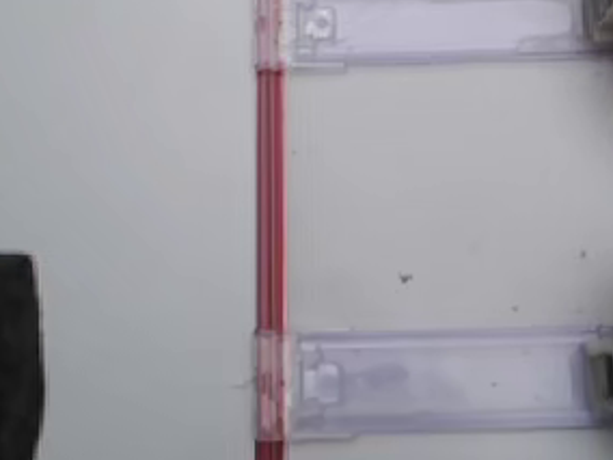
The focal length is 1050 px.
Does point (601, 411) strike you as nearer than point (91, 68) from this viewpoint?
Yes

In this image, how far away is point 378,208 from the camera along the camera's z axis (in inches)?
16.04

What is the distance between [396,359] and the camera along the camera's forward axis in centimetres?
39.9

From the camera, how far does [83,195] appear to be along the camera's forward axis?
1.364 ft

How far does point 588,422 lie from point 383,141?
0.126 meters

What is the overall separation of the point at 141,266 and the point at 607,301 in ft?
0.574

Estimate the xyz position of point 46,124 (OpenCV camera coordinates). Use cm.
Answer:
(-10.3, -4.2, 42.1)

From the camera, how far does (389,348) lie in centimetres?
40.0

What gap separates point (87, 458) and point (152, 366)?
0.039 metres

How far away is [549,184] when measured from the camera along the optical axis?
40.4 centimetres

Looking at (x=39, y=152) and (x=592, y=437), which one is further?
(x=39, y=152)

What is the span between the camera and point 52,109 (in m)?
0.421

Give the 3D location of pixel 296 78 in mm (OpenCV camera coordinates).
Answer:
(-4, -60, 416)

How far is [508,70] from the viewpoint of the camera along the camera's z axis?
16.18 inches

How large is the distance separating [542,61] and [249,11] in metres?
0.119

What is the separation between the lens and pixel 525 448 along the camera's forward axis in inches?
15.45

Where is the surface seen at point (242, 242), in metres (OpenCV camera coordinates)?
(-0.024, 0.005, 0.409)

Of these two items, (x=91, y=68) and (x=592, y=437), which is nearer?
(x=592, y=437)

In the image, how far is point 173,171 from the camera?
415mm

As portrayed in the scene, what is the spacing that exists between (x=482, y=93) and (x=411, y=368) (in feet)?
0.354

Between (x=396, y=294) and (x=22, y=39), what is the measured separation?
18.1 centimetres
